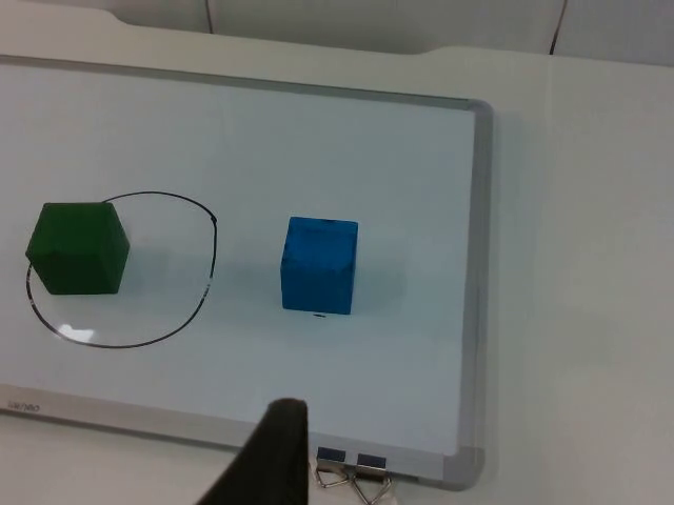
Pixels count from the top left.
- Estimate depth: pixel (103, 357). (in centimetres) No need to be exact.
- 45 cm.
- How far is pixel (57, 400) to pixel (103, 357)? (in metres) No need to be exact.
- 0.04 m.
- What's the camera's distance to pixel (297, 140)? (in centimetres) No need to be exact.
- 60 cm.
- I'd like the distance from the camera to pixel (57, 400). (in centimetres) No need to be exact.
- 43 cm.
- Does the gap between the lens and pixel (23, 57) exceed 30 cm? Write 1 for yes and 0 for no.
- 1
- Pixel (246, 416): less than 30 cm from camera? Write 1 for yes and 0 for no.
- 0
